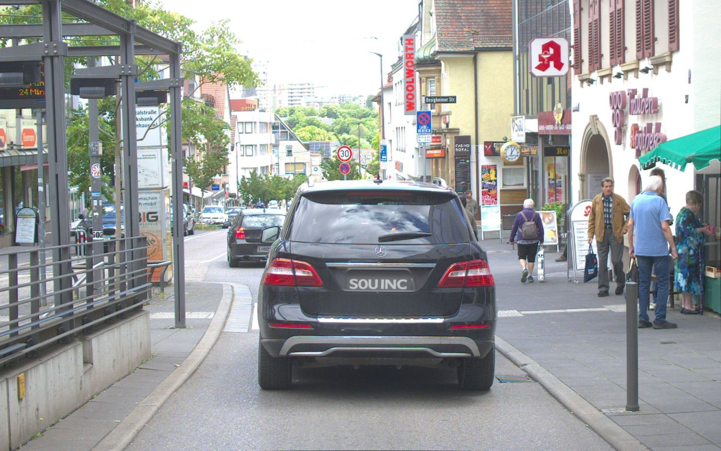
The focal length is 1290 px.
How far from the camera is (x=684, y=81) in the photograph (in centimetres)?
1830

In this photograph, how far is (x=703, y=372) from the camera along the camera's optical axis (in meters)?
11.4

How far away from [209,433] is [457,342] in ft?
6.48

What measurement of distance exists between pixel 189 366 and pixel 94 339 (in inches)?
94.9

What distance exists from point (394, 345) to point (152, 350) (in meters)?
3.32

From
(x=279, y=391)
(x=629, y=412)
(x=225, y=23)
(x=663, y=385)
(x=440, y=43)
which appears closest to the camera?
(x=629, y=412)

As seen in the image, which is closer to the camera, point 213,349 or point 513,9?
point 213,349

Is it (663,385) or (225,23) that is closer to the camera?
(663,385)

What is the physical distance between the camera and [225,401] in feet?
33.0

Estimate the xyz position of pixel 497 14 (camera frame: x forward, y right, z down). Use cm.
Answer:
(5373, 580, -856)

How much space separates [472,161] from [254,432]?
44806 millimetres

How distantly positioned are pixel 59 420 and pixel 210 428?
1035 millimetres

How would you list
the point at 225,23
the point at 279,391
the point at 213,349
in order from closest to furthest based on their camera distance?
the point at 279,391 < the point at 213,349 < the point at 225,23

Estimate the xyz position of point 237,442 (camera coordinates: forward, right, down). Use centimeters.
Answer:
(826, -77, 141)

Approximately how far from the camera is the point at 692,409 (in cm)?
945

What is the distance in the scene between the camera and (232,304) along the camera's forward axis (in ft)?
63.6

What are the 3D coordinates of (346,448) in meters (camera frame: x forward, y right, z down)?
(8.00, -0.07, 1.41)

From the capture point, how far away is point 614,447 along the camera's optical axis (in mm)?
8187

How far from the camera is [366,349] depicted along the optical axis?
373 inches

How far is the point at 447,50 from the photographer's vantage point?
5381cm

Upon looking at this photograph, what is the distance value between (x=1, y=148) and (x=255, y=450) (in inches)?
1063

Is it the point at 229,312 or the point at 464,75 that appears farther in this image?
the point at 464,75

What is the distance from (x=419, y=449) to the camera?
8084 mm
